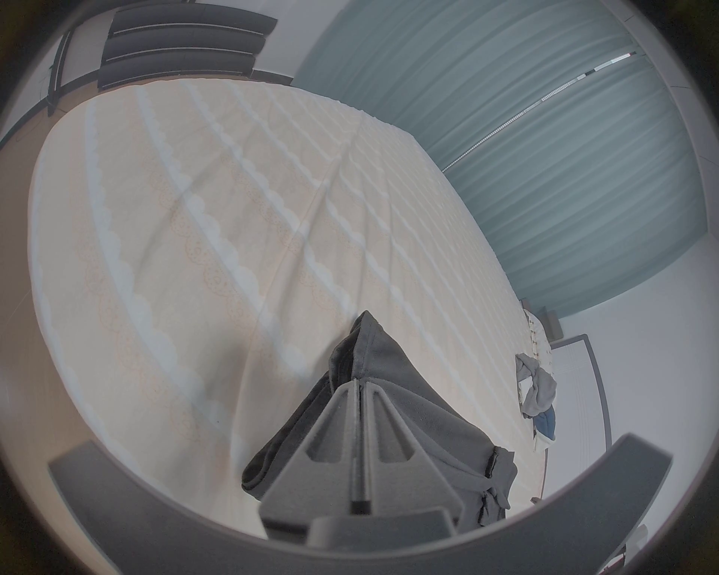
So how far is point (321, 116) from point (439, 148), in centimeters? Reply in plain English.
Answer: Roughly 125.9 cm in a straight line.
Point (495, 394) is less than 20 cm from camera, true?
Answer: No
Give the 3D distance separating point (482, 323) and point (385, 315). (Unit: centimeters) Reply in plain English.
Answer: About 35.6 cm apart.
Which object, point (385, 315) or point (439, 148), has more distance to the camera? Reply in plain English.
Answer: It would be point (439, 148).
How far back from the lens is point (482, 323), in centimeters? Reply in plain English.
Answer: Approximately 43.5 cm.
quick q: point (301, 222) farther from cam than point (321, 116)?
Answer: No
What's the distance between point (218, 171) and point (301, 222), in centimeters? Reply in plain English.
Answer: I get 10.5 cm.
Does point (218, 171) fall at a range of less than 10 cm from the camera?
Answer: No
